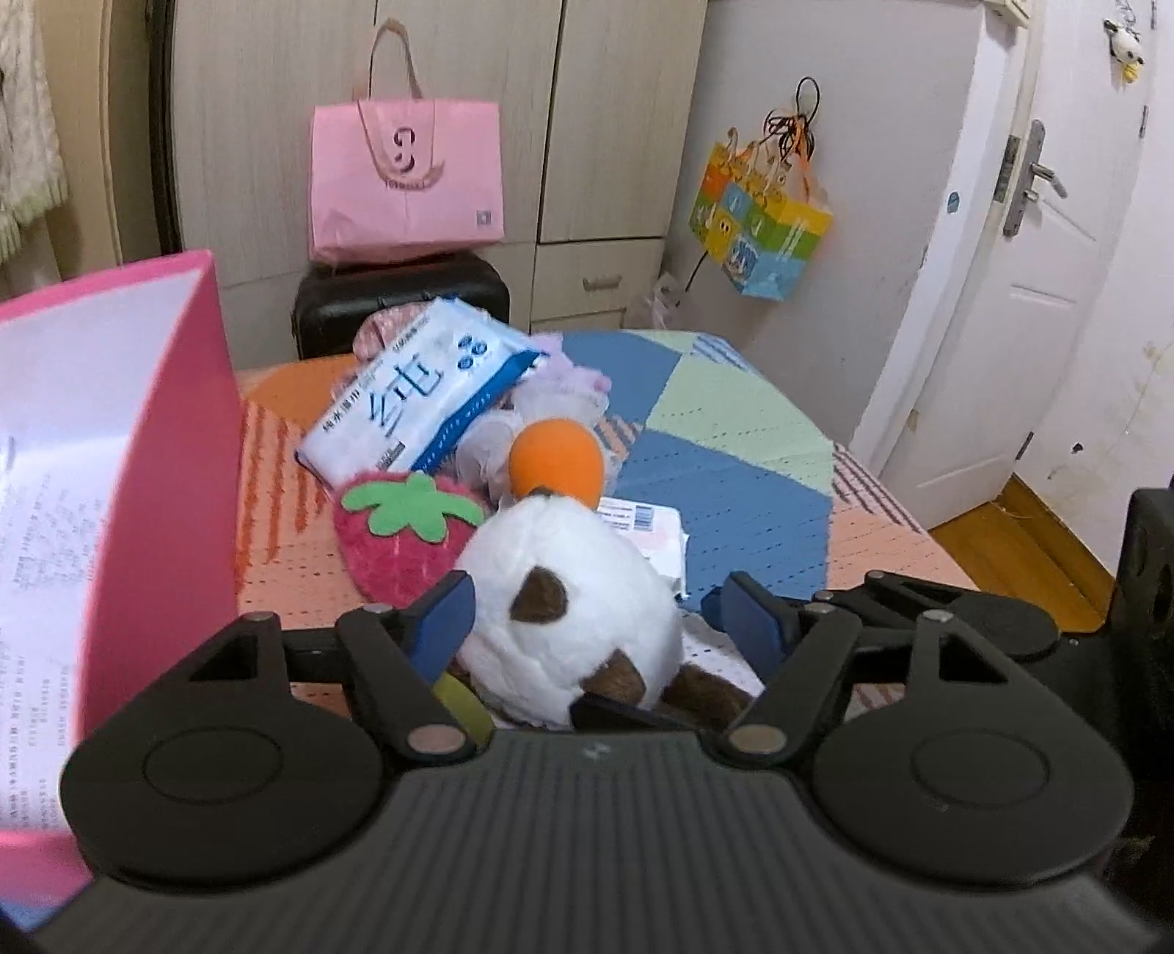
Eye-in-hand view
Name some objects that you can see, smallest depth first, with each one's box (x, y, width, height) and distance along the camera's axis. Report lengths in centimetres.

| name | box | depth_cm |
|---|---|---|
| red strawberry plush | [335, 472, 149, 136] | 19.7 |
| orange ball | [508, 419, 97, 91] | 21.7 |
| white tissue pack | [597, 497, 91, 101] | 24.1 |
| wet wipes package | [296, 299, 244, 188] | 24.7 |
| white door | [172, 0, 203, 289] | 58.7 |
| black suitcase | [292, 252, 218, 107] | 73.7 |
| pink tote bag | [309, 19, 195, 247] | 73.9 |
| white door | [373, 0, 189, 243] | 78.1 |
| colorful gift bag | [690, 109, 143, 191] | 82.6 |
| white door | [541, 0, 166, 243] | 91.1 |
| wooden wardrobe | [171, 0, 534, 366] | 92.4 |

